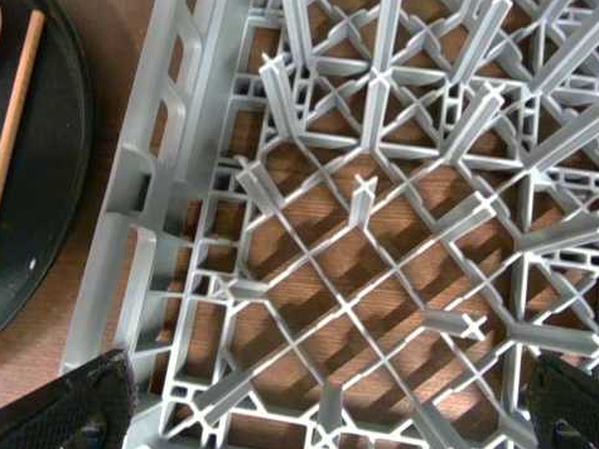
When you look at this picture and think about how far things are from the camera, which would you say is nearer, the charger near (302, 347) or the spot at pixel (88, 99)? no charger in this image
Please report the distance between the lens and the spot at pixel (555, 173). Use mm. ~250 mm
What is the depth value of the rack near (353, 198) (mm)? ~184 mm
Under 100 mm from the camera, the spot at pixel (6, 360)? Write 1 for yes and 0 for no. 0
